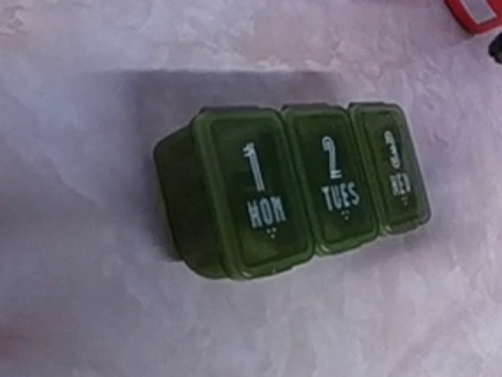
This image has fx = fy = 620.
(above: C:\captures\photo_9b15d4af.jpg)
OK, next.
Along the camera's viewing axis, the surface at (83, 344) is 0.134 m out.
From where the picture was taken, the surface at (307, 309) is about 0.184 m away.
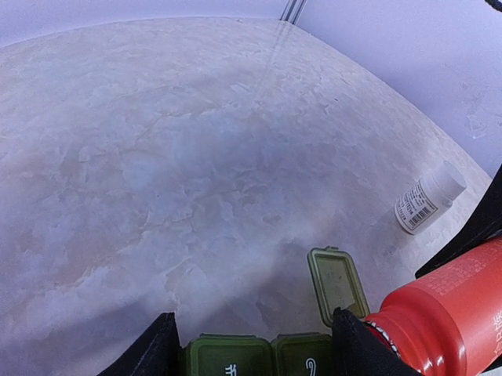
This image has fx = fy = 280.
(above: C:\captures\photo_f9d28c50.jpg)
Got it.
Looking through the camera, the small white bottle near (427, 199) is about 0.177 m away.
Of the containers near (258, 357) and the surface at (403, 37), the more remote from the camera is the surface at (403, 37).
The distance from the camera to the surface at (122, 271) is 0.110 m.
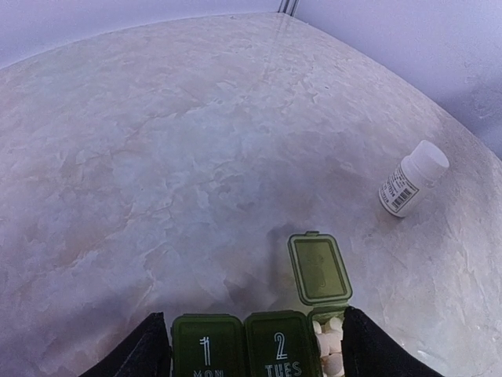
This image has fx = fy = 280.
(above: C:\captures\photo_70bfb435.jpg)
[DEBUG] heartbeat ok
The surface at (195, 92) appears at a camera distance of 0.244 m.
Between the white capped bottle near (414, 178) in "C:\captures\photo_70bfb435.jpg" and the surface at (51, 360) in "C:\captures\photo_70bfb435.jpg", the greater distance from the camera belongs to the white capped bottle near (414, 178) in "C:\captures\photo_70bfb435.jpg".
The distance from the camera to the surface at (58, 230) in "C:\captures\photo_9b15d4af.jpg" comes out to 0.136 m.
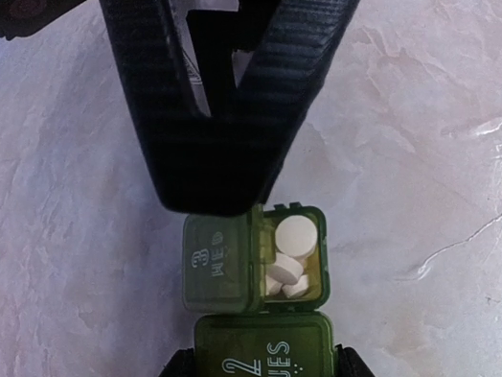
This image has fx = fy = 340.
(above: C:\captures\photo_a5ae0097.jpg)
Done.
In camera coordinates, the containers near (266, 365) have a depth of 0.082 m.
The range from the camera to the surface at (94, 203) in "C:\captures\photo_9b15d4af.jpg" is 0.145 m.
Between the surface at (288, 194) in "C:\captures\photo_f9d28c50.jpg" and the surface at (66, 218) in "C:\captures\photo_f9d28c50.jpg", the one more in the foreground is the surface at (66, 218) in "C:\captures\photo_f9d28c50.jpg".
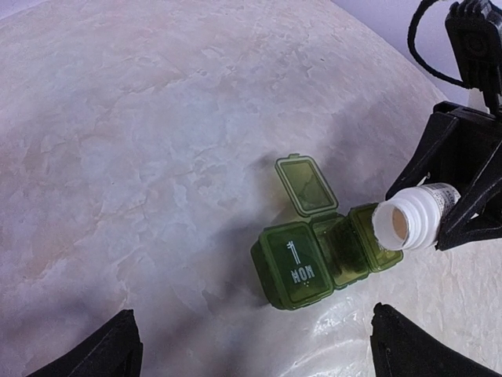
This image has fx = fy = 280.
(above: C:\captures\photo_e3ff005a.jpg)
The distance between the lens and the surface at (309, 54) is 0.284 m.
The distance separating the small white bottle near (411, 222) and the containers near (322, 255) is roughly 0.047 m.
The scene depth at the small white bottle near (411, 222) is 0.112 m.
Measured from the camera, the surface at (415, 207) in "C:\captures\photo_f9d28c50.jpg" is 0.185 m away.
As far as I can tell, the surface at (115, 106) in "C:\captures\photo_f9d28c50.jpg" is 0.178 m from the camera.
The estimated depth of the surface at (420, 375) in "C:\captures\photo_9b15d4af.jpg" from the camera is 0.216 m.
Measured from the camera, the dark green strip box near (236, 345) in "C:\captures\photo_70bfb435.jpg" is 0.096 m away.
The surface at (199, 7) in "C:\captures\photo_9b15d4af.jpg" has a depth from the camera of 0.184 m.
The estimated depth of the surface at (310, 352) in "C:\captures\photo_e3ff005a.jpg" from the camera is 0.128 m.
